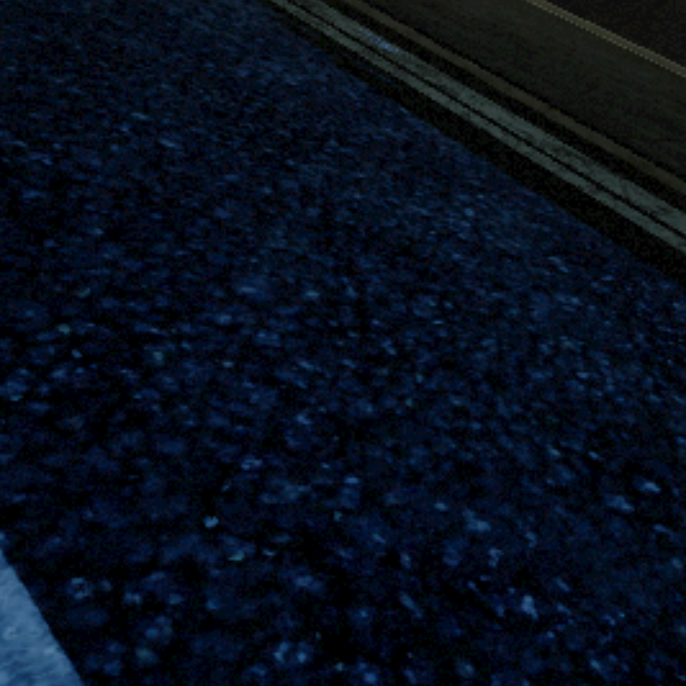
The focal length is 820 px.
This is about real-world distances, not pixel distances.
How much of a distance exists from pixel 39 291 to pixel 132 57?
1.73 m

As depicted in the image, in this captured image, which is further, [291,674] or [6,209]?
[6,209]

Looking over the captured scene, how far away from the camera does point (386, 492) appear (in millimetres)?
1515

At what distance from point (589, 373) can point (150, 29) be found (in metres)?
2.51

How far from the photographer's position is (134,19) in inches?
143

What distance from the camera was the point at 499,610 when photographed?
1.34 metres

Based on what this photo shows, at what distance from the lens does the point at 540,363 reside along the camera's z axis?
2.07m

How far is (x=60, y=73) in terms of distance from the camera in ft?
9.24

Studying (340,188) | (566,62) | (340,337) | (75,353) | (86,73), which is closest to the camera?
(75,353)

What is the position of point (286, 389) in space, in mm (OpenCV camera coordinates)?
(-97, 84, 1695)

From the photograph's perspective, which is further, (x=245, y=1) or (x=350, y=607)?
(x=245, y=1)

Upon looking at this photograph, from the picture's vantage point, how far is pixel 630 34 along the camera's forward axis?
30.0ft

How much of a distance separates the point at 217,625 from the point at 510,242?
1833 millimetres

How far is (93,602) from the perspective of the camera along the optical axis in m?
1.20

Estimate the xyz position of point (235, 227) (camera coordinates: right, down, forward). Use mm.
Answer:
(-265, -313, 2233)

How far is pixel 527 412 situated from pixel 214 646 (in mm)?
927

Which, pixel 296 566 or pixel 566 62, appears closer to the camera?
pixel 296 566

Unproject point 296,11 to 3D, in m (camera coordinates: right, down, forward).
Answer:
(-0.26, -2.00, 4.91)

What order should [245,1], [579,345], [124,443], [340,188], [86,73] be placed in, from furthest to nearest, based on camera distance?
[245,1] > [86,73] > [340,188] > [579,345] > [124,443]

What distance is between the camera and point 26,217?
1986 millimetres

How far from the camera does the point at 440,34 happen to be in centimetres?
560

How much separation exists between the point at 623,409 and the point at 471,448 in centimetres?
53

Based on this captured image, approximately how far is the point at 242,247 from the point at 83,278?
17.1 inches
